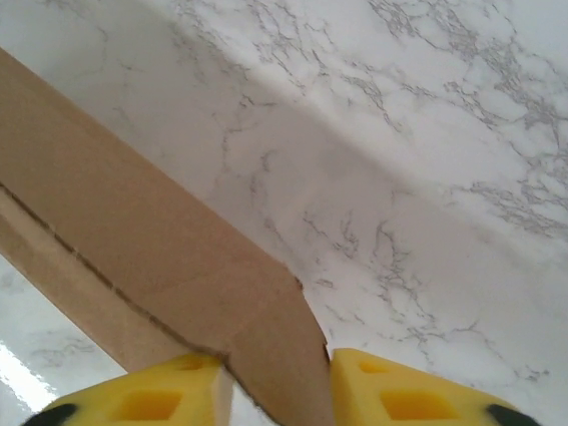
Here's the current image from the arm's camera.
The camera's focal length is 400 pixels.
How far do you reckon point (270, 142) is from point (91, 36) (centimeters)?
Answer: ~18.6 centimeters
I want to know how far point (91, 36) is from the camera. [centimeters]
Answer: ~33.7 centimeters
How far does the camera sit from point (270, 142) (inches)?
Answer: ~12.2 inches
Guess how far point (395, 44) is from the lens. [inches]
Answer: ~13.2 inches
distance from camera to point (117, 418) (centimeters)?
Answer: ~6.4 centimeters
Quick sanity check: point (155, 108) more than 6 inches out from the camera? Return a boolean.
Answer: True
